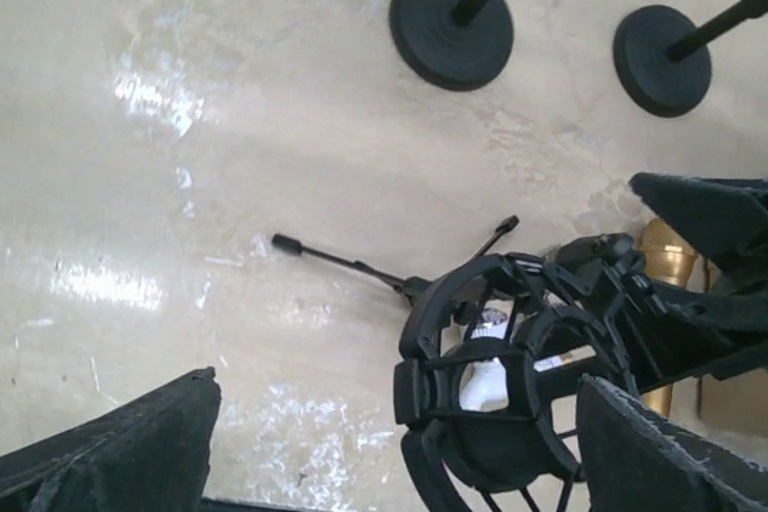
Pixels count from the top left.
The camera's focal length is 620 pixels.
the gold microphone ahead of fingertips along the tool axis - 0.29 m
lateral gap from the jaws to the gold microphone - 0.21 m to the right
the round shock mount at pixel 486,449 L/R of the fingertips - Right
